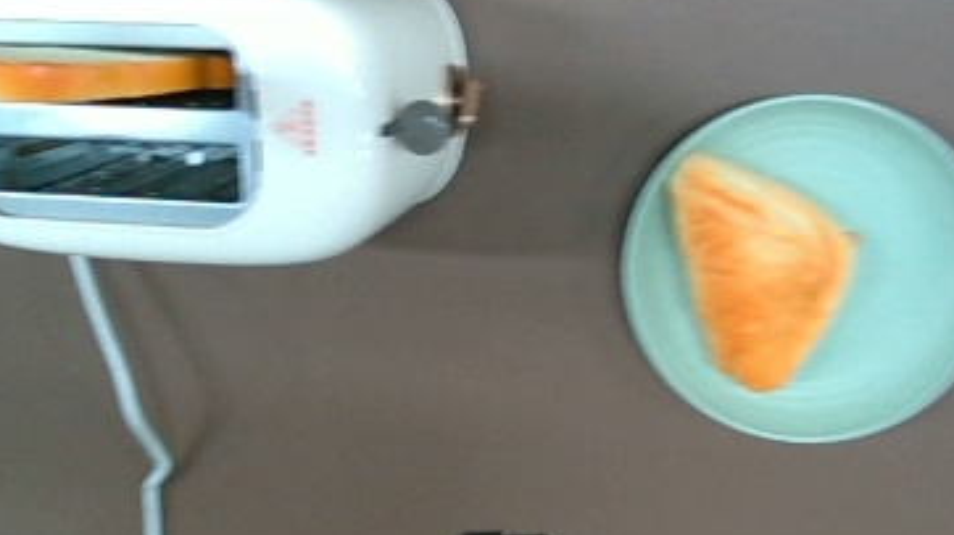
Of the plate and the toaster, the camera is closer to the toaster.
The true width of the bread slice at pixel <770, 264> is 0.10 m.
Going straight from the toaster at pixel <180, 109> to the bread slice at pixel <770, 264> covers 0.30 m.
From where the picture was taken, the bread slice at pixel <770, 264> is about 0.53 m away.
